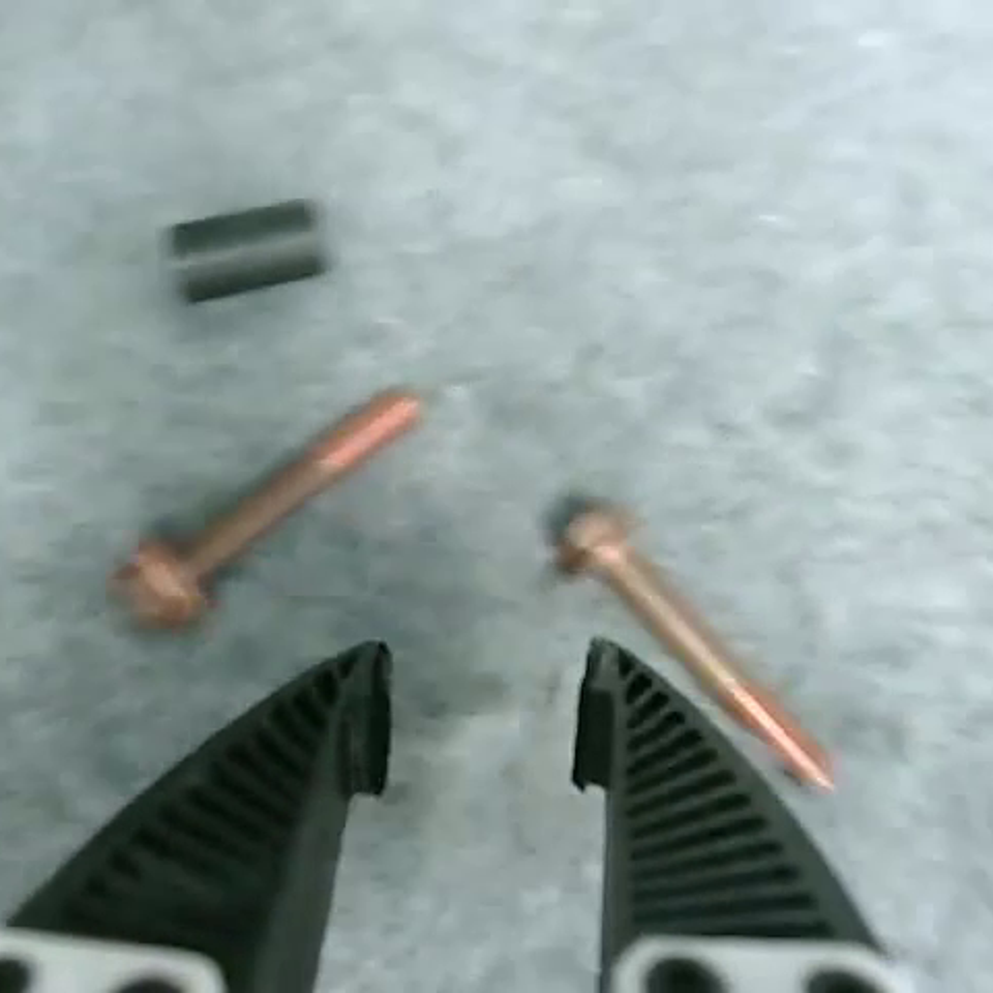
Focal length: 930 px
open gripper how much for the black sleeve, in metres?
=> My estimate is 0.017 m.
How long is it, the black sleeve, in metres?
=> I'd put the black sleeve at 0.034 m.
